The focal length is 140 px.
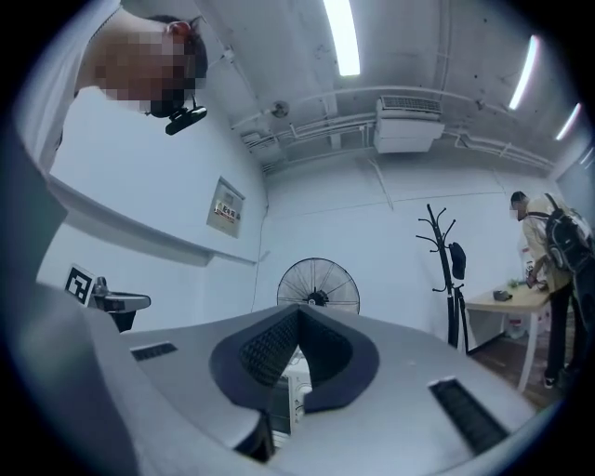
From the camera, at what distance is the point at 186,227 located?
924mm

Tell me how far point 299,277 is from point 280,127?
1.948m

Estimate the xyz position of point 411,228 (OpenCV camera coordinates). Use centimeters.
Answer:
(134.6, -7.3, 140.1)

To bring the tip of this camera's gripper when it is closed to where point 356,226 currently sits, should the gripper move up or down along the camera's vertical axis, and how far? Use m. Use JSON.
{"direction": "up", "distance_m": 0.151}

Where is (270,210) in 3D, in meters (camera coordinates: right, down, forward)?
(-0.430, -0.368, 2.119)

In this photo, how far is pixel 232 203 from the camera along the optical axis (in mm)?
1546

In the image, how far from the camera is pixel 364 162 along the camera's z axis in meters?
1.865

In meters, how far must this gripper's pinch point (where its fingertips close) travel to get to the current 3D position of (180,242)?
1.276

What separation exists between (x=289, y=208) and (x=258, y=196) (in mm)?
505

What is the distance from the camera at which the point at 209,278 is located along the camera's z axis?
3.794ft

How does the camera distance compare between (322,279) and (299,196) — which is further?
(299,196)

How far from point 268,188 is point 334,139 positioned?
130.4 cm

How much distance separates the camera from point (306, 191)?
2024mm

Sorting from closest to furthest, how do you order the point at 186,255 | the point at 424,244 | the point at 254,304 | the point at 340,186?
the point at 186,255 < the point at 424,244 < the point at 254,304 < the point at 340,186

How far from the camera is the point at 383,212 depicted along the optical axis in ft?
5.157

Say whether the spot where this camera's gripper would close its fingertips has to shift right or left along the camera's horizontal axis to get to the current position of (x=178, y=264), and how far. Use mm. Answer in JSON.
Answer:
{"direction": "left", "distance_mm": 987}

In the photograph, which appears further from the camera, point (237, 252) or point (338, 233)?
point (338, 233)

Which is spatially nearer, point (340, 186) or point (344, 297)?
point (344, 297)

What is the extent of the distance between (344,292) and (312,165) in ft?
6.243

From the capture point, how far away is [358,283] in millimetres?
1410

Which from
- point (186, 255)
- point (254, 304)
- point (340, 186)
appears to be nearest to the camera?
point (186, 255)

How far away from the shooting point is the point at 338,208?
1780 millimetres

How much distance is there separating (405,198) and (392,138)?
2.683 feet

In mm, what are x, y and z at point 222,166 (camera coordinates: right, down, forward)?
(-830, -745, 1351)

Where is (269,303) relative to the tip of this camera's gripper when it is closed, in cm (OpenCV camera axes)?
(-34.7, 79.6, 149.4)

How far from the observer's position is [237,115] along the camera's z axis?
4.657 feet

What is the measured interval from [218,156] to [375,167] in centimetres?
204.7
